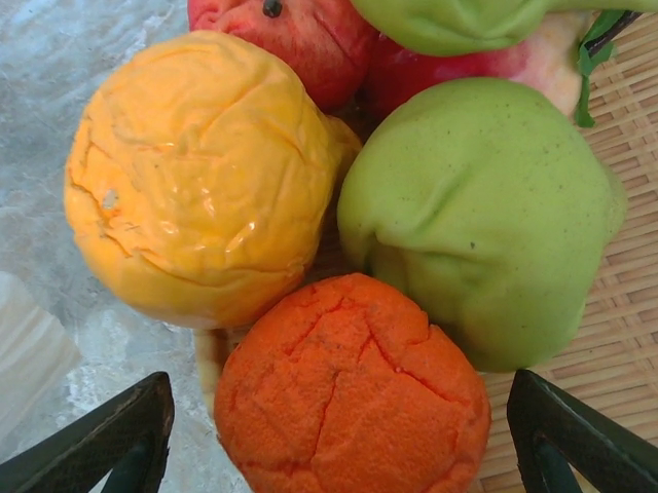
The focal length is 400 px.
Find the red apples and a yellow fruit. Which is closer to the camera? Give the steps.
Red apples: at (299, 35), depth: about 10.4 cm
Yellow fruit: at (196, 175), depth: about 7.4 cm
Comparison: 7.4 < 10.4
Answer: yellow fruit
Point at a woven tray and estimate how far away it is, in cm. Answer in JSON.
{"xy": [640, 269], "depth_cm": 12.8}
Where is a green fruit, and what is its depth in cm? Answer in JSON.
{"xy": [483, 227], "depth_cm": 7.8}
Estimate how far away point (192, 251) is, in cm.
7.7
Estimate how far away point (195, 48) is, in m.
0.082
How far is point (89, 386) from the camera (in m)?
0.149
